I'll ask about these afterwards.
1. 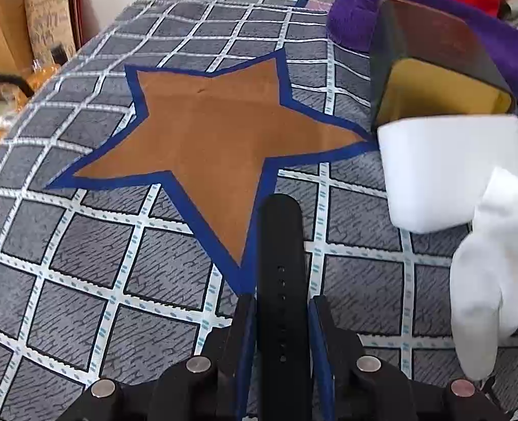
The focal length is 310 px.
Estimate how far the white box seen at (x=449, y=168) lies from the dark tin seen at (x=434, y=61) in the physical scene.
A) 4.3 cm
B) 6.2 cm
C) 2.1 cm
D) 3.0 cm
B

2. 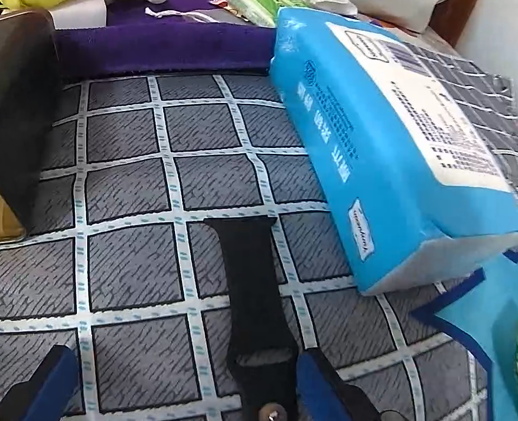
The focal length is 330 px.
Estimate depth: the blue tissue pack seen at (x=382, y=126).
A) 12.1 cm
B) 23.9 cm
A

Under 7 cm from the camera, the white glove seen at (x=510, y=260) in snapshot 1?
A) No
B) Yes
A

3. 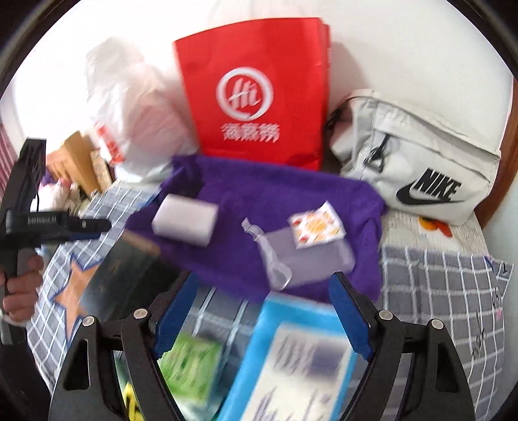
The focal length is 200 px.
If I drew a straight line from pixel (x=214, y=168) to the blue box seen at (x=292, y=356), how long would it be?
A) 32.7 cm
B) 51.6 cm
A

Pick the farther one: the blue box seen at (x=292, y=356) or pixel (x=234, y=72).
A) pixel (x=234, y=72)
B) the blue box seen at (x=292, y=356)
A

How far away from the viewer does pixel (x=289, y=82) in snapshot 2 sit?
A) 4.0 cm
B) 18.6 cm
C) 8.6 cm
B

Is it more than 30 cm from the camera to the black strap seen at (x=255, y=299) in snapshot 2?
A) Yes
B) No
B

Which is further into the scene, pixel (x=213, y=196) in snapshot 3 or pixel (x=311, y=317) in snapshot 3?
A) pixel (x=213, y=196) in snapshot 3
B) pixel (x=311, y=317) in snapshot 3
A

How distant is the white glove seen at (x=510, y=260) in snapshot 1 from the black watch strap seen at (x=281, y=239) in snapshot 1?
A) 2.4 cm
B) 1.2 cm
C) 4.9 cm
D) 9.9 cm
D

